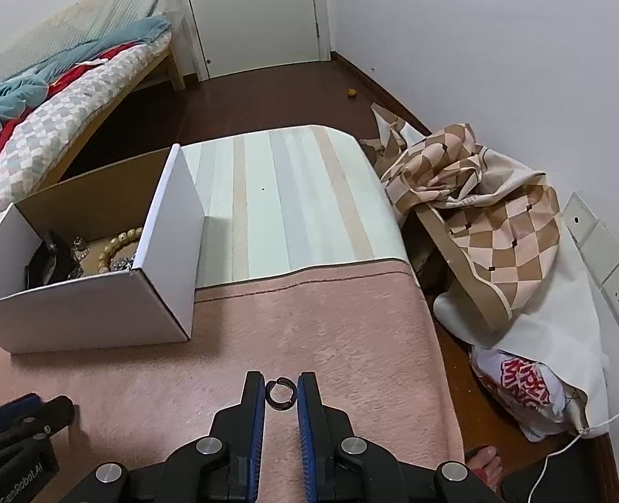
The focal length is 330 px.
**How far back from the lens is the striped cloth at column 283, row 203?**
About 26 centimeters.

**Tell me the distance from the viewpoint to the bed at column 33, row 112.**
About 62 centimeters.

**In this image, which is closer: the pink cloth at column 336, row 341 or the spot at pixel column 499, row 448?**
The pink cloth at column 336, row 341.

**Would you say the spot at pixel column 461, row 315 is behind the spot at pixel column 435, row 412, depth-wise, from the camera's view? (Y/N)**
Y.

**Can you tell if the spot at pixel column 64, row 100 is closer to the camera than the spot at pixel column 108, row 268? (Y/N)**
N.

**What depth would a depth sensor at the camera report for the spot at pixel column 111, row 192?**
About 23 centimeters.

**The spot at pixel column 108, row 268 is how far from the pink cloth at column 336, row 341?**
About 19 centimeters.

